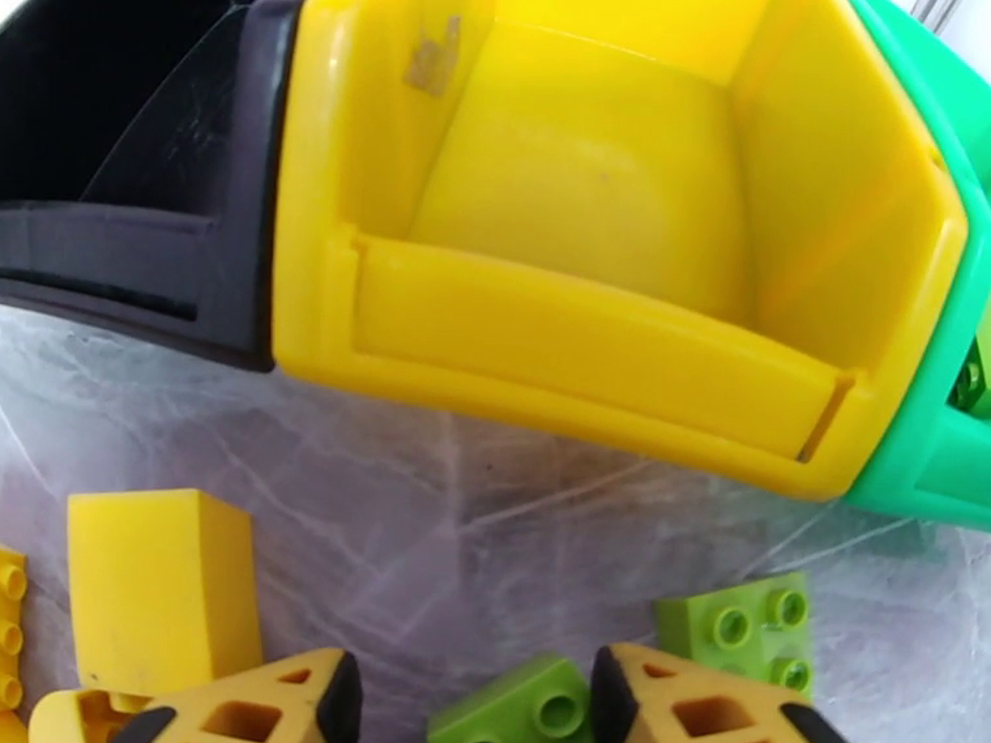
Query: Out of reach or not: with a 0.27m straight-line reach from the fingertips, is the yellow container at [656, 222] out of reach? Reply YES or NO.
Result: NO
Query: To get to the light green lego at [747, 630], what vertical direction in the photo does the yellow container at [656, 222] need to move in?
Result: down
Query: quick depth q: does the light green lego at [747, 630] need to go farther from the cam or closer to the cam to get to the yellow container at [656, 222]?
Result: farther
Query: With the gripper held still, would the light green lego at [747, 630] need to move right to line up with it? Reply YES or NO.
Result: NO
